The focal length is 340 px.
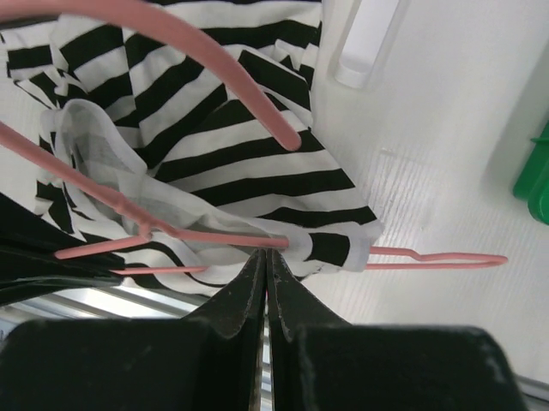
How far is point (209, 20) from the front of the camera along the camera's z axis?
0.869 feet

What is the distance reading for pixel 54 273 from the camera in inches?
6.24

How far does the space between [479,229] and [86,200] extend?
1.099ft

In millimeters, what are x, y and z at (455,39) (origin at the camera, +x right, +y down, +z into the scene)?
(154, -143, 282)

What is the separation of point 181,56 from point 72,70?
9.1 centimetres

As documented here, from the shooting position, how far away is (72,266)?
6.55 inches

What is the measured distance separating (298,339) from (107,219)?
0.830 ft

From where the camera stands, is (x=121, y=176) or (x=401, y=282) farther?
(x=401, y=282)

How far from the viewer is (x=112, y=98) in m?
0.293

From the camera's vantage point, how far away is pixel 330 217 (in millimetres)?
298

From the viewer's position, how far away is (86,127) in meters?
0.242

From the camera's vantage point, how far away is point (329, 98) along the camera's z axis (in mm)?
301

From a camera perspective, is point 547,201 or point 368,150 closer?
point 547,201

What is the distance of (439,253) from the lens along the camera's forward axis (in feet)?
1.028

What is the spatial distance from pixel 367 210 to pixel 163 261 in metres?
0.177

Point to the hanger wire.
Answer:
[437, 259]

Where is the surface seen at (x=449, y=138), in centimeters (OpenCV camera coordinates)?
(15.6, -6.2, 29.6)

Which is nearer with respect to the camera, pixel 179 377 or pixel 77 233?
pixel 179 377
